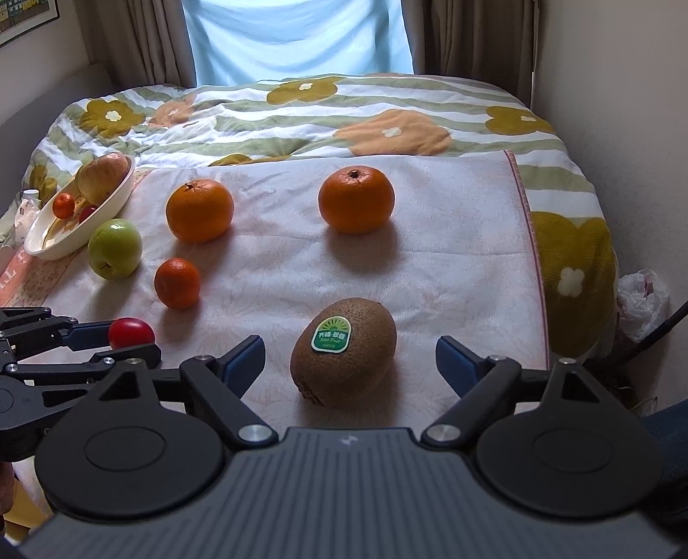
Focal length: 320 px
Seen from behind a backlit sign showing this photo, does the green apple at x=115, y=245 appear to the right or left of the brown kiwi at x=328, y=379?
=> right
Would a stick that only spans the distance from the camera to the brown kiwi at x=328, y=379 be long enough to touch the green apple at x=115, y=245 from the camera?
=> no
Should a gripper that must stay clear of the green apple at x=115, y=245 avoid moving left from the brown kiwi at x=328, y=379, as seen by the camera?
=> yes
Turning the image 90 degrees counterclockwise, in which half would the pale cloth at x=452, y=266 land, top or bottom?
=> top
